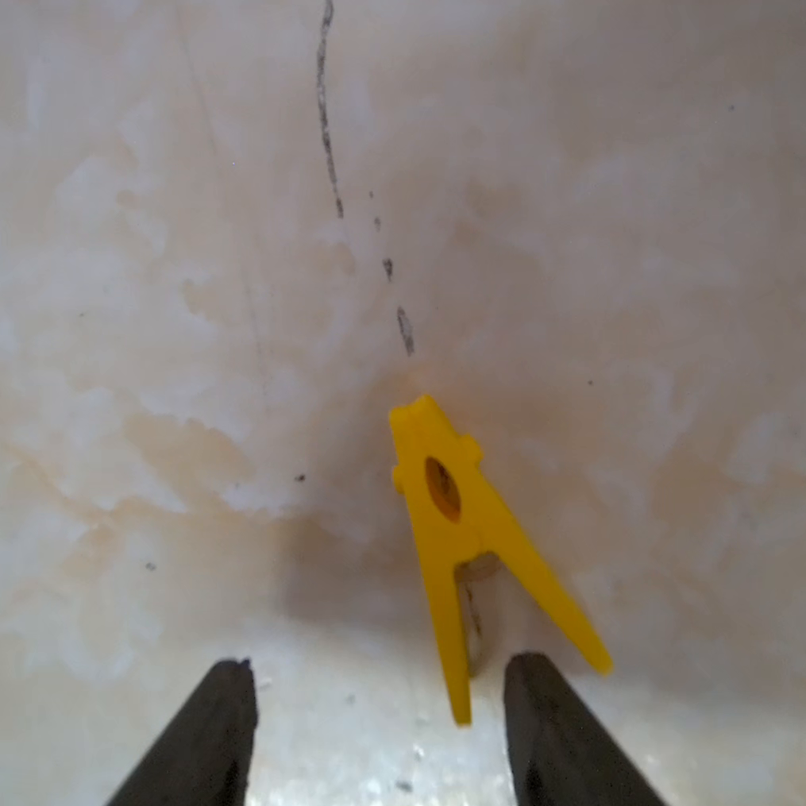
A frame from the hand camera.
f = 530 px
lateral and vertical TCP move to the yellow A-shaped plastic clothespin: Right 1.6 cm, then up 2.8 cm.
